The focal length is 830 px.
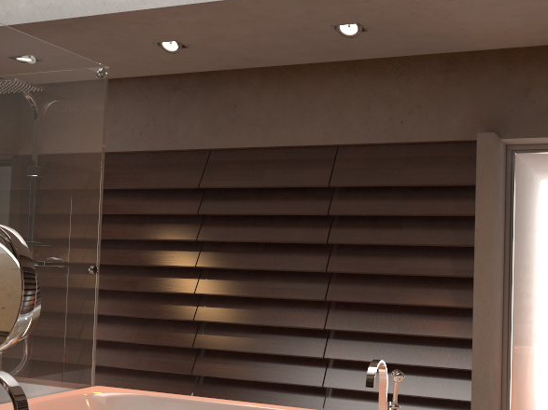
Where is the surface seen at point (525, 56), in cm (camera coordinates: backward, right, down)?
(-514, 154, -91)

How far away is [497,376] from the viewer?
510 cm

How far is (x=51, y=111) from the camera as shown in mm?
4016

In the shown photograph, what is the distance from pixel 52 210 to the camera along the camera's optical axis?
4017mm

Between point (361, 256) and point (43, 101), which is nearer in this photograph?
point (43, 101)

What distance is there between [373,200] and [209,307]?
140 cm

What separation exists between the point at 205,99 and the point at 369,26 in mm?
1764

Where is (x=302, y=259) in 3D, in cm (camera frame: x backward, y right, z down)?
(-557, 19, 37)

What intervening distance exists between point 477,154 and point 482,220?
396 millimetres

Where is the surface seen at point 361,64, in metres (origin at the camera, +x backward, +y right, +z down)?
(-5.56, 0.58, -0.94)

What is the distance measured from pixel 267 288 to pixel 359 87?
1.49 metres

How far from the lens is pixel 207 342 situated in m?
5.78

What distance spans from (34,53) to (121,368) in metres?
2.96

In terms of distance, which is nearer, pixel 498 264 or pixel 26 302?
pixel 26 302

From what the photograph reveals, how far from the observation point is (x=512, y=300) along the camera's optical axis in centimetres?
532

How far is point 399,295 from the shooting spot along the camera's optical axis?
527cm

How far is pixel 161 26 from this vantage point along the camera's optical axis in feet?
15.5

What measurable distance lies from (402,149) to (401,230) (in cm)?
55

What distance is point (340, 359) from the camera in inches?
211

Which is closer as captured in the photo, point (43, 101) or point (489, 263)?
point (43, 101)

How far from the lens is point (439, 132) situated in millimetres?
5315

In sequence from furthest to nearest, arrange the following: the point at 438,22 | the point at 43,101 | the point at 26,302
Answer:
the point at 438,22, the point at 43,101, the point at 26,302

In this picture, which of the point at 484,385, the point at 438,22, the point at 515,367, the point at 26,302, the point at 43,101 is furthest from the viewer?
the point at 515,367
